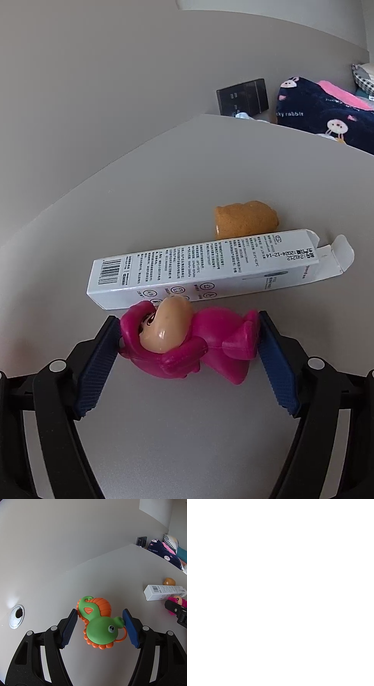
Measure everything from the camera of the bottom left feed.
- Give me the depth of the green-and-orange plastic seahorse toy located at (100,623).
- roughly 9.3 centimetres
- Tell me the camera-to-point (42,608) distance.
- roughly 16.4 centimetres
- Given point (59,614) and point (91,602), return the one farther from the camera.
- point (59,614)
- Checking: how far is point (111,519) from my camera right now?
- roughly 21.5 centimetres
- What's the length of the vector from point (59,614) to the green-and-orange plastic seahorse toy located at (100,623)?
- roughly 9.7 centimetres
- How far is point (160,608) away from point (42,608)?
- roughly 25.7 centimetres
